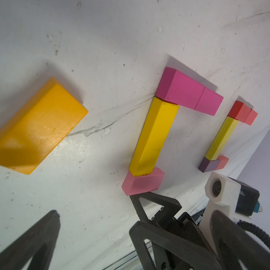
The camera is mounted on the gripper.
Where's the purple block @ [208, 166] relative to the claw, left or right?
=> Right
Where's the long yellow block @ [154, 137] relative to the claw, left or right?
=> Right
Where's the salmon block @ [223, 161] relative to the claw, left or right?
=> Right
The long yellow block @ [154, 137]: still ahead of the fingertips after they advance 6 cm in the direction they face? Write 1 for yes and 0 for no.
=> 1
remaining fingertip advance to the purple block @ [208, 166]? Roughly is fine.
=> 19 cm
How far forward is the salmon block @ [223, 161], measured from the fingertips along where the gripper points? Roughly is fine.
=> 23 cm
